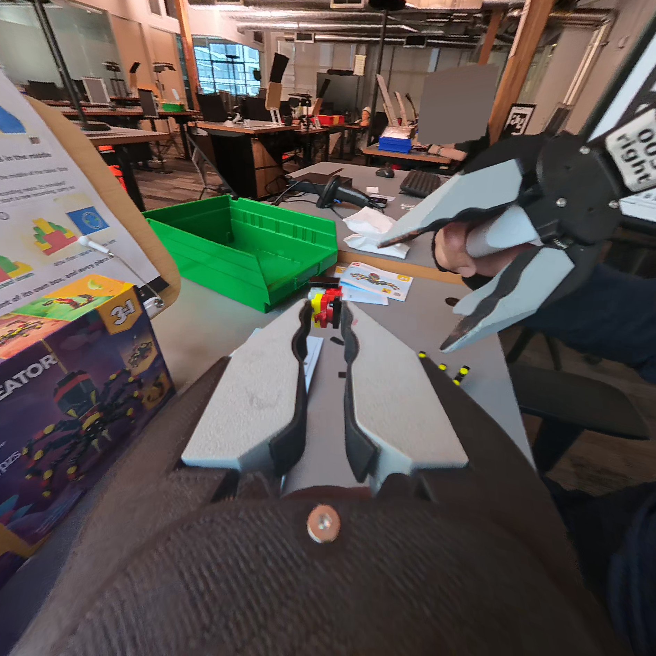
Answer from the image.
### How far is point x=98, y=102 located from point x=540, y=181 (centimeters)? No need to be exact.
616

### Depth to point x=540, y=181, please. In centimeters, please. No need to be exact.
17

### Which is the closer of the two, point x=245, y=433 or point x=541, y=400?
point x=245, y=433

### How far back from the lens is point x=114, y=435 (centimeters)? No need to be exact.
24

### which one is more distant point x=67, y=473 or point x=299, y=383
point x=67, y=473

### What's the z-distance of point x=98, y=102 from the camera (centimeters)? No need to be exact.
410

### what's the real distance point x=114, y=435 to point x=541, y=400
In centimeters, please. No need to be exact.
52

